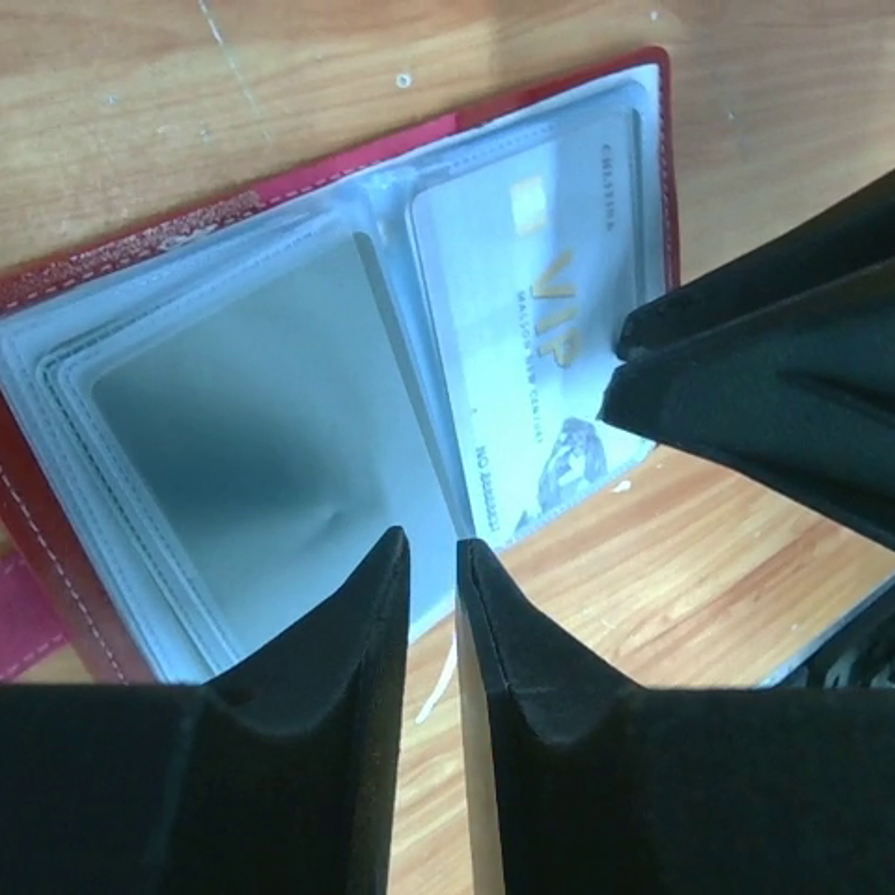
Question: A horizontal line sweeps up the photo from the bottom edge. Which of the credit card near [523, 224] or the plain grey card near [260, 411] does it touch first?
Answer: The plain grey card.

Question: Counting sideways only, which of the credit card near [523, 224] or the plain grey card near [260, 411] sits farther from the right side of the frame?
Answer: The plain grey card.

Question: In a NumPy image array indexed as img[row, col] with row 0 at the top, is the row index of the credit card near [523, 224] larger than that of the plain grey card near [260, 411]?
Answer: No.

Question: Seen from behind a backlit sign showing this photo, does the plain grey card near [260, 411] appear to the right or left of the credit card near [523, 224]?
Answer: Right.

